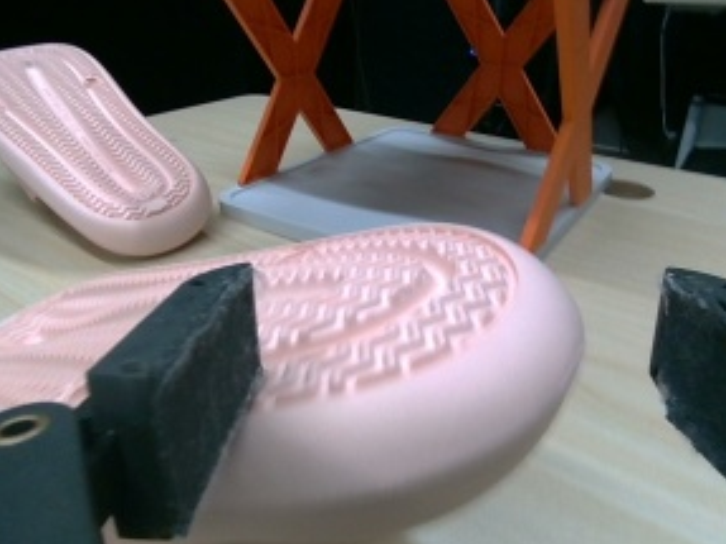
Operator: Depth to the spot at pixel (x=603, y=464), please.
Options: 105 mm | 54 mm | 206 mm | 403 mm
Robot: 206 mm
Operator: the spot at pixel (x=416, y=82) further from lens than the spot at pixel (x=499, y=64)
Options: Yes | No
Robot: Yes
Operator: What's the depth of the spot at pixel (x=125, y=254) in this frame?
Options: 354 mm | 108 mm | 195 mm | 59 mm
Robot: 354 mm
